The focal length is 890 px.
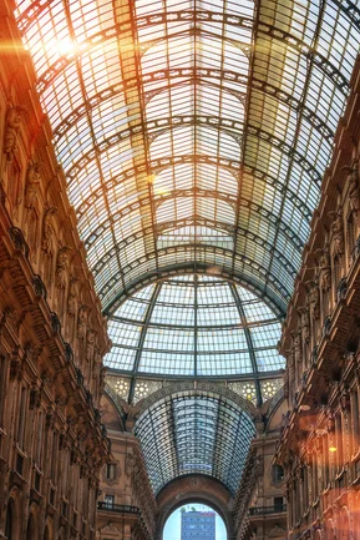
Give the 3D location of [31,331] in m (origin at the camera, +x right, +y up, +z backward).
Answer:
(-5.89, -2.42, -35.67)

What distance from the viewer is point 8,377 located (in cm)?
3218

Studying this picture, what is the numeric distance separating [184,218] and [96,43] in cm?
3054

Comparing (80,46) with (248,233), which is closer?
(80,46)

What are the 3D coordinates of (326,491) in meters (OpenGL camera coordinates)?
(6.43, -9.69, -39.18)

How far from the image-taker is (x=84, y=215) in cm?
5799

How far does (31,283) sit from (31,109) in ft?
20.9

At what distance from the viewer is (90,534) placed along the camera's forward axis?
55382 mm

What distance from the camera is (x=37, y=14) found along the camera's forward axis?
1435 inches

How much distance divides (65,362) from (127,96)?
642 inches

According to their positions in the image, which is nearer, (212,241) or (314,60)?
(314,60)

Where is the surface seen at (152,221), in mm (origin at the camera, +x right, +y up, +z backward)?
(-2109, 3742, -68660)

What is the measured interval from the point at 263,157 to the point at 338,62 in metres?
16.0

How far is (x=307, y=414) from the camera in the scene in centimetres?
4583

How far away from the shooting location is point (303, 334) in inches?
1924

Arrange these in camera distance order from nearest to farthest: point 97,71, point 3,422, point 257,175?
point 3,422 → point 97,71 → point 257,175

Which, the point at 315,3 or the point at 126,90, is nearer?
the point at 315,3

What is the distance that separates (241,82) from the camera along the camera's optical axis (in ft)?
160

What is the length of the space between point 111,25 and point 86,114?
7128 mm

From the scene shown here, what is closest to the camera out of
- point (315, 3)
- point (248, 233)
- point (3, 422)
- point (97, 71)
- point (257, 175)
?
point (3, 422)

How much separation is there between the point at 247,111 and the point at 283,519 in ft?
123

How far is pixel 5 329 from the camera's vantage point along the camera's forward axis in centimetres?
3146

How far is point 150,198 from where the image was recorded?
6437 cm
